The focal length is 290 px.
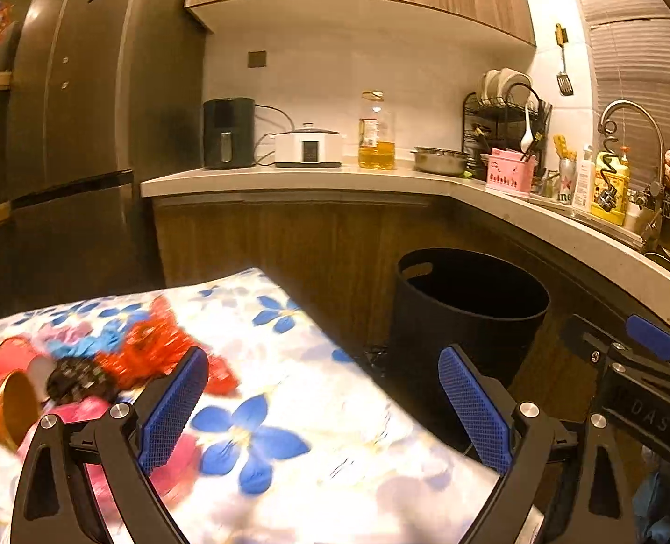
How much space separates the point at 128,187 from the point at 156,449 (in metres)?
0.893

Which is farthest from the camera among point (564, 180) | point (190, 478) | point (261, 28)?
point (261, 28)

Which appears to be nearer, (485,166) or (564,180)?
(564,180)

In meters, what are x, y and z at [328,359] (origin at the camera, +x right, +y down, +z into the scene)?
(-0.007, 0.101, 0.324)

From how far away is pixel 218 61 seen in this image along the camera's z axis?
105.1cm

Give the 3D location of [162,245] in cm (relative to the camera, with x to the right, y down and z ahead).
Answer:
(-58.3, -9.1, 85.2)

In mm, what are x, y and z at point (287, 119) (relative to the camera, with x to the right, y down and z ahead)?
(-216, -712, 1205)

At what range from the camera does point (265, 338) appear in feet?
1.159

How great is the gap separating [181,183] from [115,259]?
1.071 ft

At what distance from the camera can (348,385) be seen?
28.7 centimetres

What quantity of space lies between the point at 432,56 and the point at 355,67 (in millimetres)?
419

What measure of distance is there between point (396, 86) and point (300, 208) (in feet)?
2.924

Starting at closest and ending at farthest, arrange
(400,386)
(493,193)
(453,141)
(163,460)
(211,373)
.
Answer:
(163,460) → (211,373) → (400,386) → (493,193) → (453,141)

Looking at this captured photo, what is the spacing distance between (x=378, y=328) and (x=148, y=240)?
87.4 cm

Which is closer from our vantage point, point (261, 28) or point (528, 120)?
point (528, 120)

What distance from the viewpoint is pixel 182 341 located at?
242mm

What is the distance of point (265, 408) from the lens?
243 mm

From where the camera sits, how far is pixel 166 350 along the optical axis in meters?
0.229

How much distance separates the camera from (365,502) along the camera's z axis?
161 millimetres

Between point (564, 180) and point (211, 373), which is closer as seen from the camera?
point (211, 373)

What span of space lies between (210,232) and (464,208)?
787 millimetres

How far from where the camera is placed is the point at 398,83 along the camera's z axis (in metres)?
1.177

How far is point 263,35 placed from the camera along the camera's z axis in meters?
1.023
